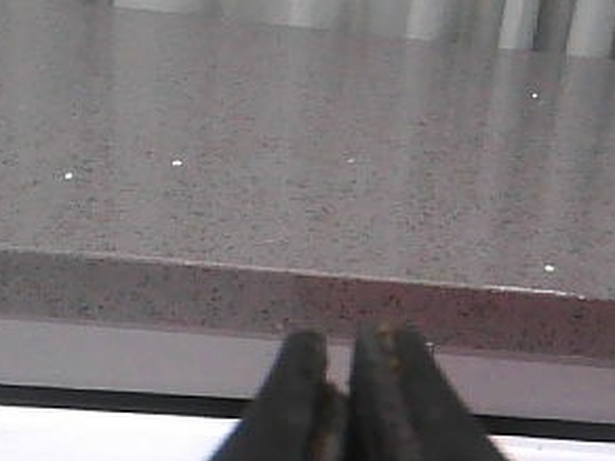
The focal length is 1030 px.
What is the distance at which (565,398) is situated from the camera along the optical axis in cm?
60.8

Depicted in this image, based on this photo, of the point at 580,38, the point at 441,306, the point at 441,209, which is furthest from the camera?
the point at 580,38

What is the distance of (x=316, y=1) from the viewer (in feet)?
3.89

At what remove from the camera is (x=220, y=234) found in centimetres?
60.7

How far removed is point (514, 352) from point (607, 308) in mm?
58

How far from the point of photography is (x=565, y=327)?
0.58m

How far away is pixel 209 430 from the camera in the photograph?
0.59 meters

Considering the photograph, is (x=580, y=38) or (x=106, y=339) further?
(x=580, y=38)

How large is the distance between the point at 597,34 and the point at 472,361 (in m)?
0.74

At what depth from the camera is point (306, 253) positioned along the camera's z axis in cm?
59.4

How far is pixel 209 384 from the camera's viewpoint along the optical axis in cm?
60.4

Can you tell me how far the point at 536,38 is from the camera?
1.23 meters

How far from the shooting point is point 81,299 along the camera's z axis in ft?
1.89

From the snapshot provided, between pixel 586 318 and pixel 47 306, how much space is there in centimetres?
30.0

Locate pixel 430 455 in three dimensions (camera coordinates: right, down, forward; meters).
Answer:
(0.011, 0.019, 0.091)

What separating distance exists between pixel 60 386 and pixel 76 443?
46 mm

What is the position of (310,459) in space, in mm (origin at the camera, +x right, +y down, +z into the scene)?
(0, 20, 92)

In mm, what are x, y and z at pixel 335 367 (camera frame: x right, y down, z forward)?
(15, 73, 559)

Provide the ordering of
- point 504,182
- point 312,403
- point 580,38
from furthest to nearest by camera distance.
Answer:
point 580,38, point 504,182, point 312,403

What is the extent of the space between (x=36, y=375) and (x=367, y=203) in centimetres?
23.2

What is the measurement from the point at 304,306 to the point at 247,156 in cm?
19.4

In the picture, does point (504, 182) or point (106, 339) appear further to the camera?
point (504, 182)
